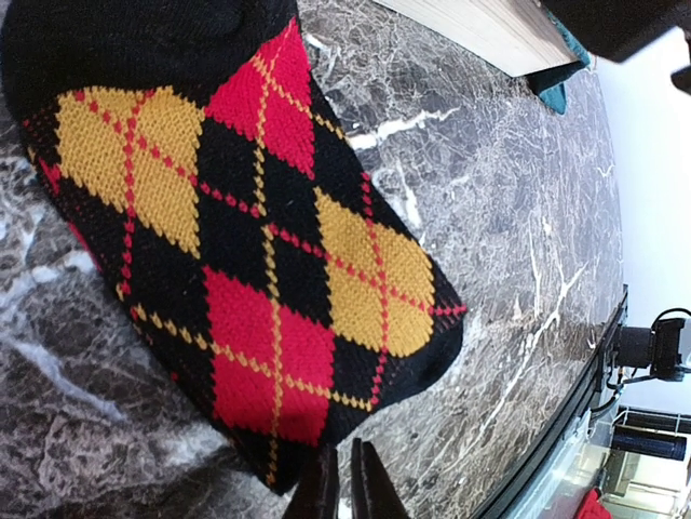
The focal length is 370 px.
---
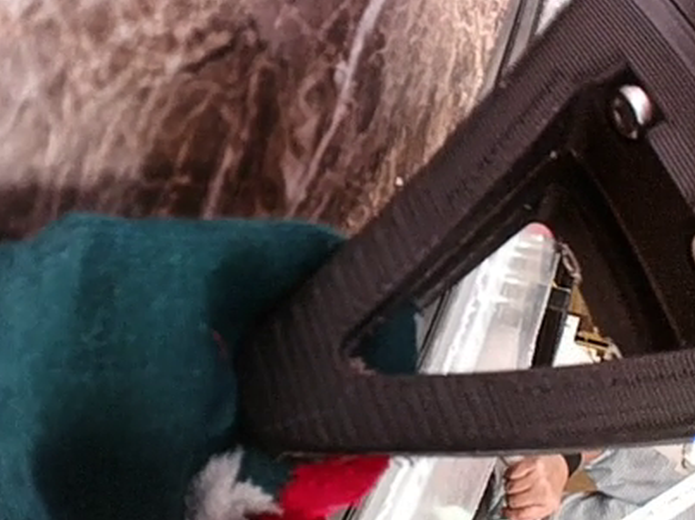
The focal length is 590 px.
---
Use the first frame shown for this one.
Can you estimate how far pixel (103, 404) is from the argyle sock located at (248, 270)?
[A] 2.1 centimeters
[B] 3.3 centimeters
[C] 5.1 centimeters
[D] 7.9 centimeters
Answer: C
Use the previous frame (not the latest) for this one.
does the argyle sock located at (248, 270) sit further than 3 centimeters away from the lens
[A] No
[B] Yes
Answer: B
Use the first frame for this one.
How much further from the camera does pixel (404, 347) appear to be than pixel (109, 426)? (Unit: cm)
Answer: 3.4 centimeters
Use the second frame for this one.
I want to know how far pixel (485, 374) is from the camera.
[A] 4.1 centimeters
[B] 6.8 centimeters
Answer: B
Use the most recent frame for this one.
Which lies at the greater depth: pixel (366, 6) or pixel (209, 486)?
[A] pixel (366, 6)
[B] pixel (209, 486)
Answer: A
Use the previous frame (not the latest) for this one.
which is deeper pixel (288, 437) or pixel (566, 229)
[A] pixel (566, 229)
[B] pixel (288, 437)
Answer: A
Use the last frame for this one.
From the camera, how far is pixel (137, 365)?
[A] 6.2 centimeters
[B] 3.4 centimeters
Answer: A
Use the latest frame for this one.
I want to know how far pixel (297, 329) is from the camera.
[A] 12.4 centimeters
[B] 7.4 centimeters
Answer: B
